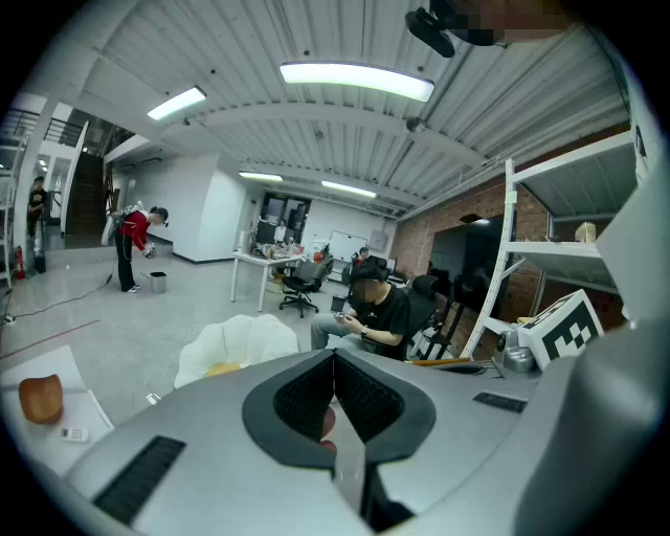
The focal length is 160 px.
From the camera, how far is the spot at pixel (205,208) in metres?
Approximately 3.00 m.
Between the spot at pixel (376,217) and the seat at (238,341), which is further from where the shot was taken? Answer "missing" if you can't see it.
The spot at pixel (376,217).
